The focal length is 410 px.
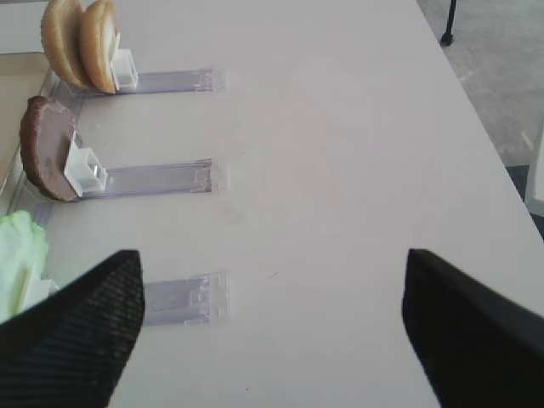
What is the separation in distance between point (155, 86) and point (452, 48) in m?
1.853

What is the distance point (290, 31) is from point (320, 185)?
26.3 cm

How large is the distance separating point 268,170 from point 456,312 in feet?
1.089

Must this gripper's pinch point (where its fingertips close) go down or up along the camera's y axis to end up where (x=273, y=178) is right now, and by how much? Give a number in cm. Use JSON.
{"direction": "up", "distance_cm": 3.7}

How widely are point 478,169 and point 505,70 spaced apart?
1.750 m

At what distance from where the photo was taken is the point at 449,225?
0.379 meters

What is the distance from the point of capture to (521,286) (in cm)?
34.5

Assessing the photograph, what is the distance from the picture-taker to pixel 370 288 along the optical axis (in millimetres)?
343

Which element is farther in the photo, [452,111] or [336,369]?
[452,111]

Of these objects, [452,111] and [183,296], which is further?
[452,111]

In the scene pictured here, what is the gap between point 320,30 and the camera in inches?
22.28

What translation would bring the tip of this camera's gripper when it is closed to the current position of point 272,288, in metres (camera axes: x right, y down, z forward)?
(-0.001, 0.056, 0.219)

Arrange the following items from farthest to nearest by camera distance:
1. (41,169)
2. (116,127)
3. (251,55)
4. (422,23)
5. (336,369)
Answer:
(422,23), (251,55), (116,127), (41,169), (336,369)

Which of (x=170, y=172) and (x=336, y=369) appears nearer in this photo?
(x=336, y=369)

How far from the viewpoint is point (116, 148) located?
435mm

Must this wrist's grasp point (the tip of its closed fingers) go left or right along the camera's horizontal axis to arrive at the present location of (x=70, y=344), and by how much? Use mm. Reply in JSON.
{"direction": "left", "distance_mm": 40}

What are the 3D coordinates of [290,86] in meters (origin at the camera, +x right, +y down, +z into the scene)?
(0.019, -0.124, 0.496)

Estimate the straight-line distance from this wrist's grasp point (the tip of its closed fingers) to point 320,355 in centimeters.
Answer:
21.4

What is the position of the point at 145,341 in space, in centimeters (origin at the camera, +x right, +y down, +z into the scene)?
(-9.8, 11.4, 31.6)

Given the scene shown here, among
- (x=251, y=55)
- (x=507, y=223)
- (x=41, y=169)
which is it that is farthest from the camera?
(x=251, y=55)

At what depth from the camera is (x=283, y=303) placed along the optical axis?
33.4 centimetres

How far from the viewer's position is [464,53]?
1953 millimetres

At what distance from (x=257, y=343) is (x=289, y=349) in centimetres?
2.4

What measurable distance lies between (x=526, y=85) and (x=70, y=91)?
74.85 inches

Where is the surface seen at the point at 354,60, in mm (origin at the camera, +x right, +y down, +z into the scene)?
(101, -164, 525)

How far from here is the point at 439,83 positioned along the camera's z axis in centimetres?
49.7

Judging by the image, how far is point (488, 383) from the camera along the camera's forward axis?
0.080m
